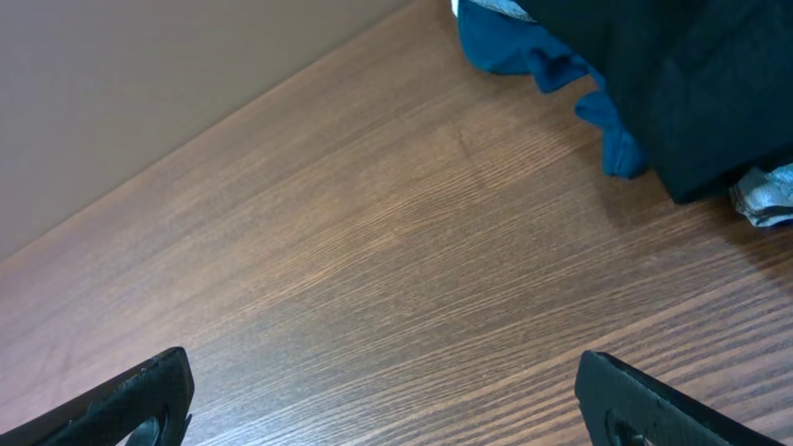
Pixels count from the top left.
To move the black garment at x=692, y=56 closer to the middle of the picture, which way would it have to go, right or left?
Left

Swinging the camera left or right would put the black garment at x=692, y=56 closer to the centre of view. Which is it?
Right

